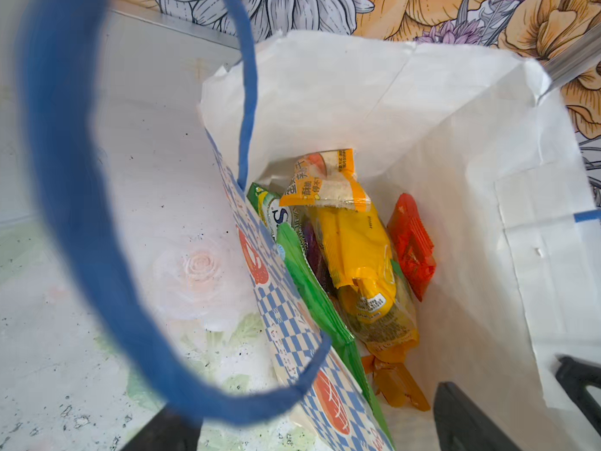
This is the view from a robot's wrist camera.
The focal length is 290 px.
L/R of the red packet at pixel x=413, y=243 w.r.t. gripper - Right.
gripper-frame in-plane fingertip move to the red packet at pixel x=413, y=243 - Right: 99mm, down: 53mm.
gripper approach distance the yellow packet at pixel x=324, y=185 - 189mm.
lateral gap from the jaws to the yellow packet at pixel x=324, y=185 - Right: 6mm.
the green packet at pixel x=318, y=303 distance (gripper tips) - 116mm.
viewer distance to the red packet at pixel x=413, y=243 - 302mm.
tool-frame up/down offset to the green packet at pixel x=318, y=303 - Down: 47mm.
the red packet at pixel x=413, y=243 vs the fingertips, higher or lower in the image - Higher.
